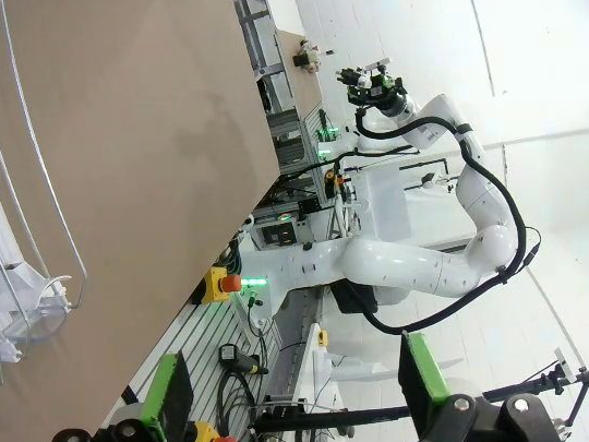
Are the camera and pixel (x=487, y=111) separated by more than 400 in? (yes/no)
No.
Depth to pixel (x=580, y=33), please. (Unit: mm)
Looks like 3264 mm.
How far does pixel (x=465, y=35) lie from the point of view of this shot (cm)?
The camera is 370 cm from pixel (x=465, y=35).
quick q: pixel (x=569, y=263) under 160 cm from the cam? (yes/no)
No.
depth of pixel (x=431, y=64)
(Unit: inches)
The depth is 154 in.
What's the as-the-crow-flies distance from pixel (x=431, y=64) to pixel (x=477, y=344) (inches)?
Just about 113 in.
